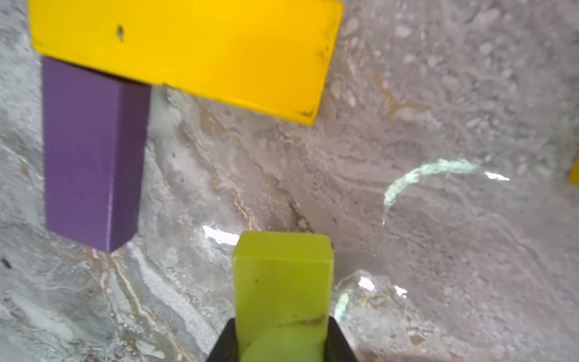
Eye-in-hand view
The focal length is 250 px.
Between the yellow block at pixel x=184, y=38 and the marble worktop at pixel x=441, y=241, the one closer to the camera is the yellow block.
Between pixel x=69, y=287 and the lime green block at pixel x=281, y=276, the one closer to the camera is the lime green block at pixel x=281, y=276.
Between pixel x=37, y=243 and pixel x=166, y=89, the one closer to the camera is pixel x=166, y=89.
